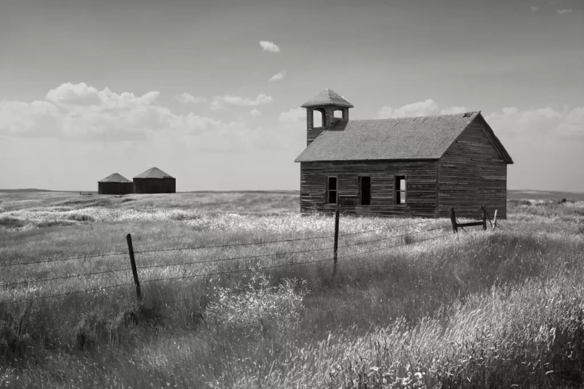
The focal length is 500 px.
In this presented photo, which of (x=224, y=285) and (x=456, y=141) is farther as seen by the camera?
(x=456, y=141)

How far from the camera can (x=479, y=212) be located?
2903 centimetres

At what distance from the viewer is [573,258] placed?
11102 millimetres

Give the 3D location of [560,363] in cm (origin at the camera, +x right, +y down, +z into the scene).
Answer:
(313, 197, 582)

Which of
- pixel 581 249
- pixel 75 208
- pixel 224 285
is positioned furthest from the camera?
pixel 75 208

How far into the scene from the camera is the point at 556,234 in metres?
16.6

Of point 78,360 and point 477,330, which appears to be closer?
point 477,330

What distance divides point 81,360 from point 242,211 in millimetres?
31919

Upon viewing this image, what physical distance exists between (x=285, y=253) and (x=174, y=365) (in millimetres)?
6383

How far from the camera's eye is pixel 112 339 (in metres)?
7.54

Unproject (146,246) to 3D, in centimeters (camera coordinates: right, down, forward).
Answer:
(-478, 171, 1644)

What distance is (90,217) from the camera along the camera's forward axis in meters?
31.3

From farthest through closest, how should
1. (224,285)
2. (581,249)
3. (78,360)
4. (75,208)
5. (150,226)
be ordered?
(75,208), (150,226), (581,249), (224,285), (78,360)

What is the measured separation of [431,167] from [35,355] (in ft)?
74.5

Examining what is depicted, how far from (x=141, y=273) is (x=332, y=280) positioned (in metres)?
4.02

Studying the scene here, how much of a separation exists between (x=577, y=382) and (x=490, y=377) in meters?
1.29

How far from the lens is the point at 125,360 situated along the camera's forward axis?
6547 millimetres

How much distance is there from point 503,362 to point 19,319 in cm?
689

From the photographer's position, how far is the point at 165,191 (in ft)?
224

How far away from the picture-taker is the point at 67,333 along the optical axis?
7582mm

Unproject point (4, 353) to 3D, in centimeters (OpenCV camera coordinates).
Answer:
(-406, 225, 704)

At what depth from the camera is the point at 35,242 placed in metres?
17.6

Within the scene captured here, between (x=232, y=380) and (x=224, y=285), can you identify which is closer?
(x=232, y=380)
